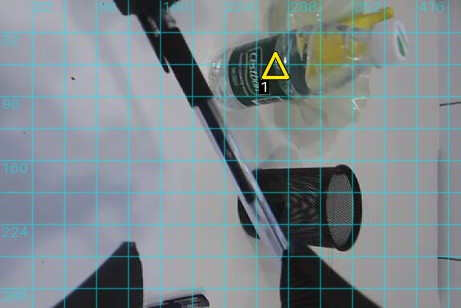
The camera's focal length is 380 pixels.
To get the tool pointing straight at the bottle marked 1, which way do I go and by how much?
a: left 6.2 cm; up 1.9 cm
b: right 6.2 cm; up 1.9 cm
b

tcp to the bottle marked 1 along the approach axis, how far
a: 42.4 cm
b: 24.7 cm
b

